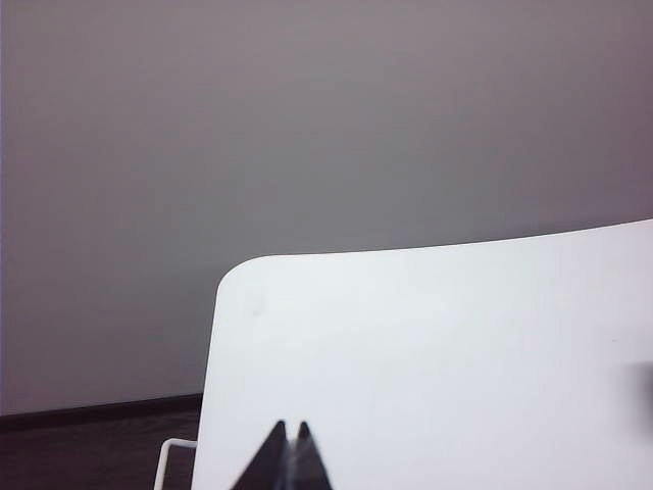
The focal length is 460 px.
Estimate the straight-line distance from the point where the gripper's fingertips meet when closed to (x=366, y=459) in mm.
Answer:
227

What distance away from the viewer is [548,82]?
74.2 cm

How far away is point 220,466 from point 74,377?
0.902m

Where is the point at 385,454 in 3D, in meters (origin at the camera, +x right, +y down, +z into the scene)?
(0.032, 0.134, 0.299)

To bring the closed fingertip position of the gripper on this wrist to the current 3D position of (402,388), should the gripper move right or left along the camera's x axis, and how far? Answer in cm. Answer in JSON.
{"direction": "right", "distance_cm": 5.8}

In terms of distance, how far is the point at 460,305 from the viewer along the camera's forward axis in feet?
1.327

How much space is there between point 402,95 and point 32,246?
680mm

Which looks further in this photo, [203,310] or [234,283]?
[203,310]

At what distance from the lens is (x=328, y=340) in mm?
380

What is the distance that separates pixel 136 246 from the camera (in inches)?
33.01

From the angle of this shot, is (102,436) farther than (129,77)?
Yes

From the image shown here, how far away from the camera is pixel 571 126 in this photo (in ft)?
2.598

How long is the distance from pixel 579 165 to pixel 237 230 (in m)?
0.628

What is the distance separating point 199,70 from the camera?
2.172ft

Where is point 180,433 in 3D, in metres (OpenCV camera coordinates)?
(-0.372, 0.449, 1.117)

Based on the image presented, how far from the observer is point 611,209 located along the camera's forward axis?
2.974ft

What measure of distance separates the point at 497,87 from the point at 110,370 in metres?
0.967

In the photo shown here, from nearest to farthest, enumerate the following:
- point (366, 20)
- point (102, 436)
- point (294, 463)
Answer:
point (294, 463) → point (366, 20) → point (102, 436)

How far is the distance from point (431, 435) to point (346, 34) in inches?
21.63

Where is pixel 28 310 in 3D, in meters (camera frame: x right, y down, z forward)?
(-0.591, 0.124, 0.896)

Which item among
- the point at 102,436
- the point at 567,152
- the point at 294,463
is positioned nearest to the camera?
the point at 294,463

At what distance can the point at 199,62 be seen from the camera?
65.5 centimetres

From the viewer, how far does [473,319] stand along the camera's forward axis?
1.282 ft

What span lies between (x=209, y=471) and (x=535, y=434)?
0.695ft

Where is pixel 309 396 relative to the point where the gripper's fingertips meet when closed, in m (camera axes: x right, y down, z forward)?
(-0.009, 0.072, 0.243)

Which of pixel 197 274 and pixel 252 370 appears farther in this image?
pixel 197 274

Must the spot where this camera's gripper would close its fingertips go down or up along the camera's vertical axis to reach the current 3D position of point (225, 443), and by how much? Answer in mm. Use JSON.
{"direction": "down", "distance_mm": 95}
